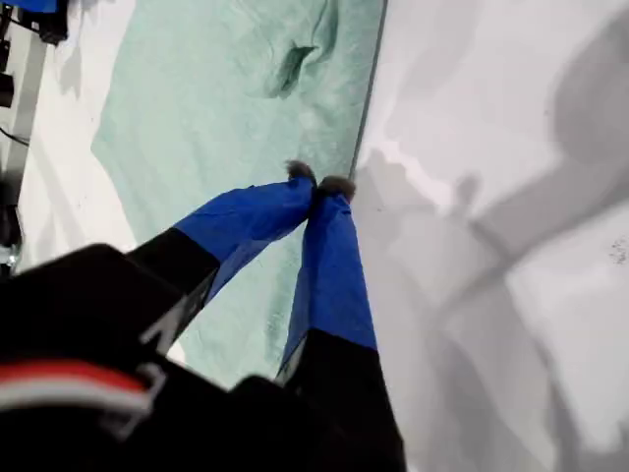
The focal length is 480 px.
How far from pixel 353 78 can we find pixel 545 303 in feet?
0.445

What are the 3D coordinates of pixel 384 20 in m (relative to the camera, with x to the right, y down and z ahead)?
(0.035, -0.103, 0.231)

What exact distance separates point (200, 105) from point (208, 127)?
0.020 metres

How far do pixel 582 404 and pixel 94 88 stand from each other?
493mm

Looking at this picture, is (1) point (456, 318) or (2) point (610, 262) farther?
(1) point (456, 318)

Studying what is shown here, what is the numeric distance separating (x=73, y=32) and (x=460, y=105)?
49.9cm

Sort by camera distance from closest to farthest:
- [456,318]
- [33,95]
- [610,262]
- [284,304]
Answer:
[610,262] < [456,318] < [284,304] < [33,95]

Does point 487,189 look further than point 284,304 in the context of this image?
No

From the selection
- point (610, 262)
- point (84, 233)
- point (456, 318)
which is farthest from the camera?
point (84, 233)

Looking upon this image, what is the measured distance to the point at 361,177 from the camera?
23.7 cm

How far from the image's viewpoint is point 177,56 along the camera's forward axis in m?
0.365

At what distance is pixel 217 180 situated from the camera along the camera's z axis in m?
0.324

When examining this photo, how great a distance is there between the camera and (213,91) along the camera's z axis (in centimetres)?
32.8

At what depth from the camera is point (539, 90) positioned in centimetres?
17.9

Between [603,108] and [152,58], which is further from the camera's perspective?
[152,58]

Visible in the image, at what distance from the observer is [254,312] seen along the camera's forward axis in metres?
0.294

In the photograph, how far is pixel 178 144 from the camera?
36.2cm

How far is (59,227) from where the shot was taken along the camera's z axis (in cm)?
58.7

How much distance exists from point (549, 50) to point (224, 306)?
23.0 cm

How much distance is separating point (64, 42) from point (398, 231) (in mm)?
518

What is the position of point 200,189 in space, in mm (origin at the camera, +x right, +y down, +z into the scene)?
(-78, -33, 339)

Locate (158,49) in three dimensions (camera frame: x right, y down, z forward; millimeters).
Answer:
(-121, -148, 387)

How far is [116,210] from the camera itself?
449 millimetres
